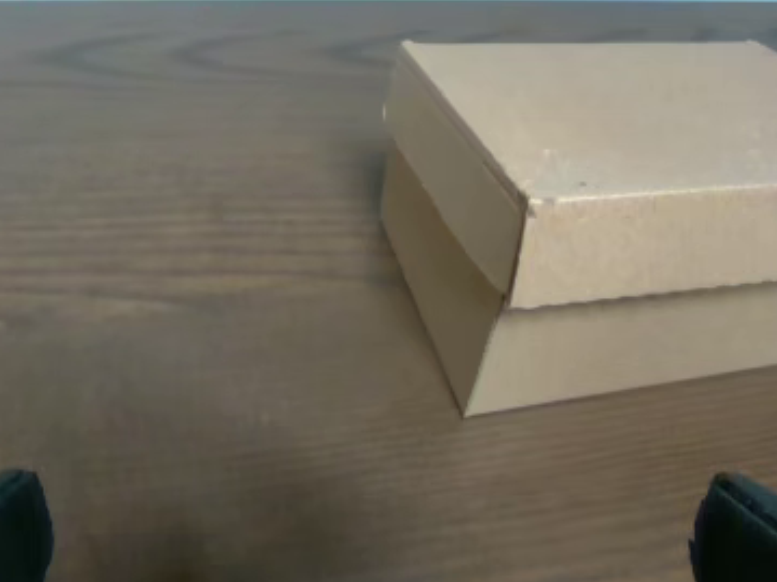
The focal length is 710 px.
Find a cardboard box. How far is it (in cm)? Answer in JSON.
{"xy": [661, 206], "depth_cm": 22.7}
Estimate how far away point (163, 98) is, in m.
0.45
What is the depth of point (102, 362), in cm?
29.1
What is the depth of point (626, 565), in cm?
24.8
